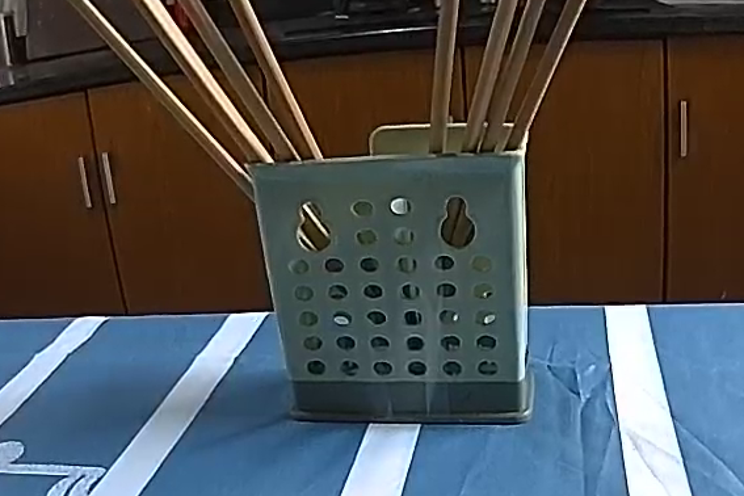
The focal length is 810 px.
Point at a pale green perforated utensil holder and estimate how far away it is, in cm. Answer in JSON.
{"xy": [396, 251], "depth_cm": 38.3}
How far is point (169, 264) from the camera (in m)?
1.584
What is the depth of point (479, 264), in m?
0.385
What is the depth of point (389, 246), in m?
0.382
